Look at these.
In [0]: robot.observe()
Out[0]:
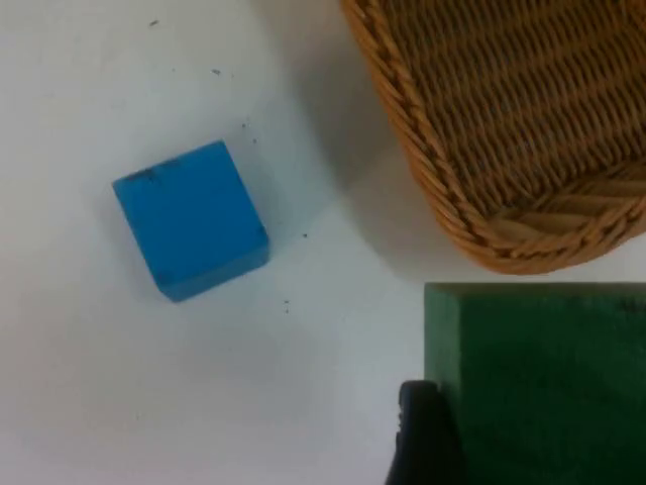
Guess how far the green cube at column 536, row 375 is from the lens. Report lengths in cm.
~9.5 centimetres
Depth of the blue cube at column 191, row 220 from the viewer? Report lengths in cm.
~25.7 centimetres
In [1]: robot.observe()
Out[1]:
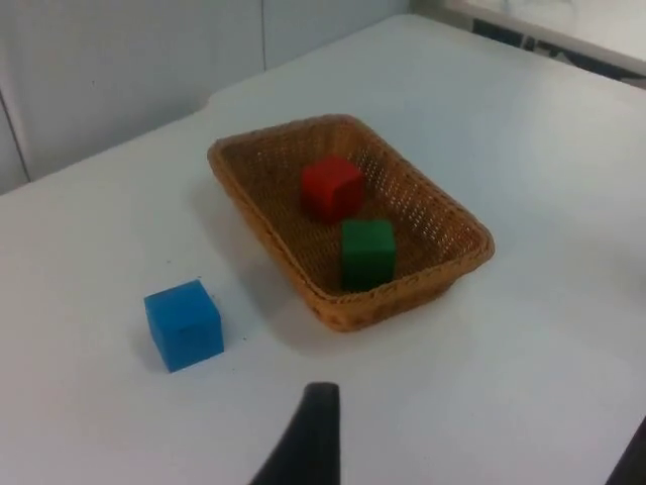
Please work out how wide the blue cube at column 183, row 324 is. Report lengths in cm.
~6.1 centimetres
